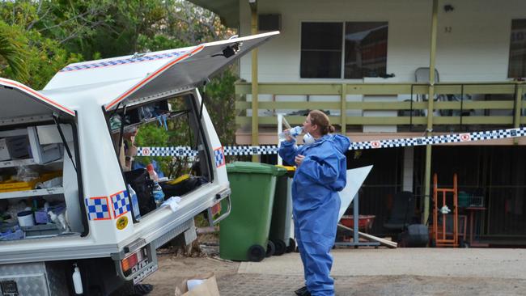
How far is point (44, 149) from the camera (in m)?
6.762
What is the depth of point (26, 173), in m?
7.180
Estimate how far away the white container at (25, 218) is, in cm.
700.0
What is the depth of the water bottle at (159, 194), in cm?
837.5
